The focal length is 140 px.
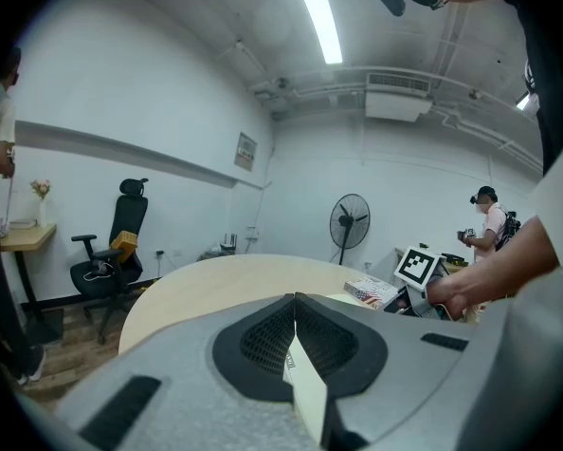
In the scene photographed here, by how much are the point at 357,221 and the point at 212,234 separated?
2174 millimetres

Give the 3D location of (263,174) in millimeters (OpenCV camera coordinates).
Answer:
(-365, -997, 2695)

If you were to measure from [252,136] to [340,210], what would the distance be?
1922 millimetres

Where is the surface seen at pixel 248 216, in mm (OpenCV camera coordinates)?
(-602, -174, 2606)

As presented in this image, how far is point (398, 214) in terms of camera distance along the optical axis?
184.8cm

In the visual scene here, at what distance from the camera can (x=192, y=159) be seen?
57.28 inches

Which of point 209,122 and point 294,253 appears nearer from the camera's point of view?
point 209,122

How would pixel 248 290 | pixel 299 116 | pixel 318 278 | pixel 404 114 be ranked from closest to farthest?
pixel 248 290, pixel 318 278, pixel 404 114, pixel 299 116

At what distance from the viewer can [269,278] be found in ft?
1.954

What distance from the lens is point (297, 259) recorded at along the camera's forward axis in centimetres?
89.2

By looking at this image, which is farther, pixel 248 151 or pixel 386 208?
pixel 248 151

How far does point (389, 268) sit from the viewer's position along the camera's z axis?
6.276ft

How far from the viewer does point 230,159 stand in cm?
195.9

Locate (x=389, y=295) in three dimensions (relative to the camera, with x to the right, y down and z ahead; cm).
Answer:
(40.0, 26.7, 42.9)

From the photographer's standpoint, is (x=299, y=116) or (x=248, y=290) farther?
(x=299, y=116)

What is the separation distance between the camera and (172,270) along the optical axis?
5.130ft

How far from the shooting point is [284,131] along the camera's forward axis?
2616 millimetres

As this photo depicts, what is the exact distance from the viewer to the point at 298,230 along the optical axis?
2.536 m

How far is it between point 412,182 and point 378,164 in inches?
24.89

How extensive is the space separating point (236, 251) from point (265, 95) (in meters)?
2.795

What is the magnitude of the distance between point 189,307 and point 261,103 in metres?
3.097

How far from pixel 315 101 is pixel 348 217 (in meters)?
2.257

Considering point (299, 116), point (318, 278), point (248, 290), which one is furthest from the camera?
point (299, 116)
